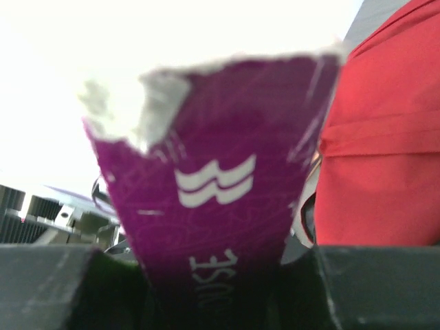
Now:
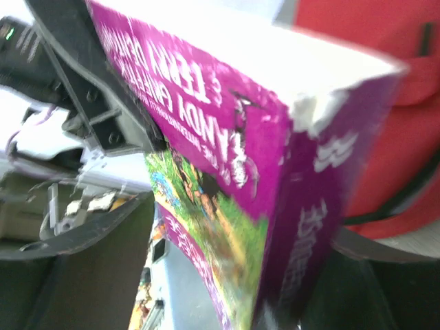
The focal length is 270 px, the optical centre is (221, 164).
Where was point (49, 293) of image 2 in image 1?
on the gripper
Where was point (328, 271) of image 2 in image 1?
on the gripper
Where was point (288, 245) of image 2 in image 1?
on the gripper
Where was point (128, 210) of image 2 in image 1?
on the gripper
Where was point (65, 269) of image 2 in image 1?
on the gripper
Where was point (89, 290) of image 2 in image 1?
on the gripper
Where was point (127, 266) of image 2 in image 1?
on the gripper
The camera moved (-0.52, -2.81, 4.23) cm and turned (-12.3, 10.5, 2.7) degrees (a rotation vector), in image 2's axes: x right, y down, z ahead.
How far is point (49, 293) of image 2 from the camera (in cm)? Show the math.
In image 1: it moves with the camera, so can't triangulate
Depth by eye ~ 6.2 cm
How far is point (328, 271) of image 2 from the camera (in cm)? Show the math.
In image 1: it moves with the camera, so can't triangulate
Depth by eye ~ 8.4 cm
